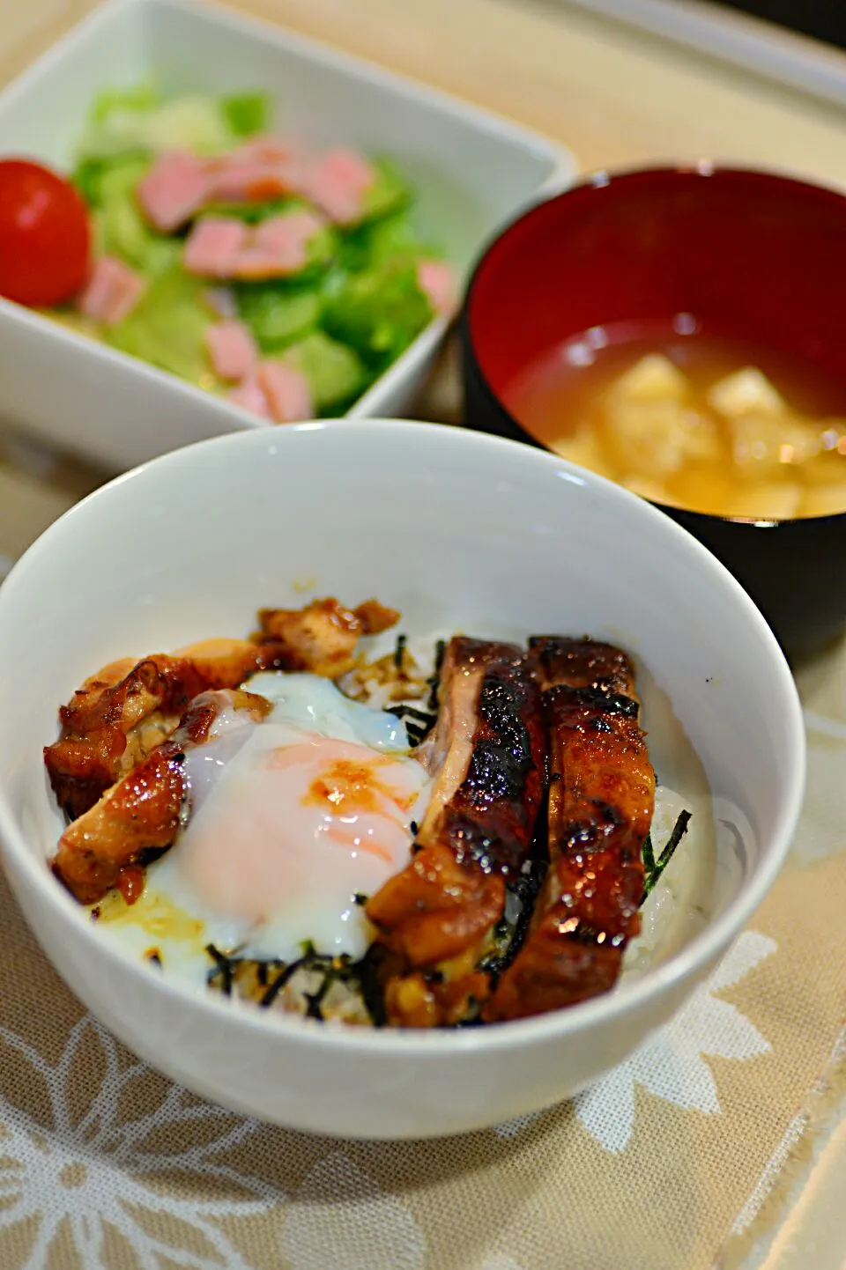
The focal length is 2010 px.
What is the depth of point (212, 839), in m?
0.34
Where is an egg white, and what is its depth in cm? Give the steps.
Position in the image: (285, 823)
Endpoints: (163, 965), (386, 714)
Apparent size = sqrt((386 - 163)**2 + (965 - 714)**2) = 336 px
Physical size ~ 5.7 cm
Distance from the camera = focal length * physical size / apparent size = 2010 * 5.7 / 336 = 34.1 cm
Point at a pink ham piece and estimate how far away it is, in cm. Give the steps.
Position in the image: (250, 247)
Endpoints: (183, 255), (322, 226)
Apparent size = sqrt((322 - 183)**2 + (255 - 226)**2) = 142 px
Physical size ~ 3.6 cm
Distance from the camera = focal length * physical size / apparent size = 2010 * 3.6 / 142 = 51.0 cm
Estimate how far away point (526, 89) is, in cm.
60.5
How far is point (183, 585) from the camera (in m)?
0.39
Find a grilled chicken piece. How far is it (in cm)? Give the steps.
Position in the image: (586, 832)
Endpoints: (567, 1003), (604, 646)
Apparent size = sqrt((604 - 567)**2 + (1003 - 646)**2) = 359 px
Physical size ~ 6.1 cm
Distance from the camera = focal length * physical size / apparent size = 2010 * 6.1 / 359 = 34.2 cm
